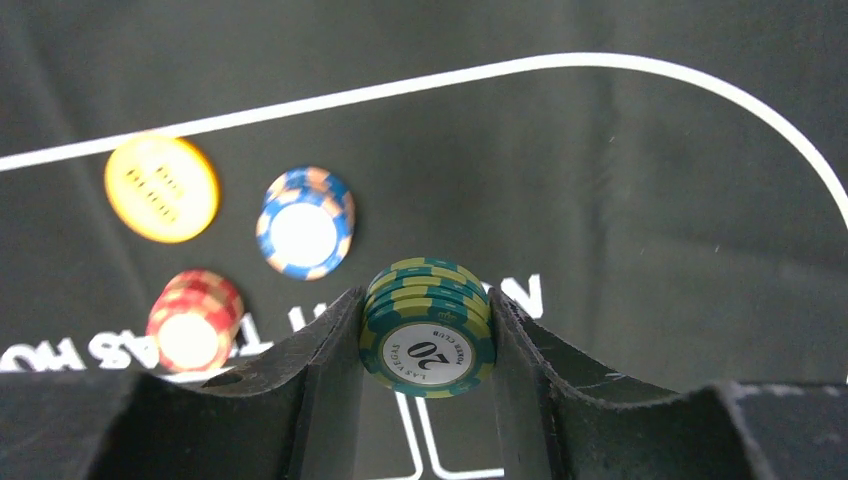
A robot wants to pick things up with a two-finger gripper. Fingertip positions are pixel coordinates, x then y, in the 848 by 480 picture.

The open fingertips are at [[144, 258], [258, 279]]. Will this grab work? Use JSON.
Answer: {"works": false, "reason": "slips"}

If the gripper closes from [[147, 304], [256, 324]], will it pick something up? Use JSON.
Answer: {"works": true}

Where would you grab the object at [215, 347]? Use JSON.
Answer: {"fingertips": [[143, 304], [260, 332]]}

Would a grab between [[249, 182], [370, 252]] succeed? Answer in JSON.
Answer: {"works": true}

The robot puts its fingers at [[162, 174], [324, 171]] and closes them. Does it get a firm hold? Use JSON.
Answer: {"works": false, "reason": "slips"}

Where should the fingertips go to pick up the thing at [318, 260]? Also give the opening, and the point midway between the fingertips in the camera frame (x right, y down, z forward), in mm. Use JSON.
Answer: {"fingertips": [[219, 237], [407, 211]], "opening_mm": 89, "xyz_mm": [-55, -10, 197]}

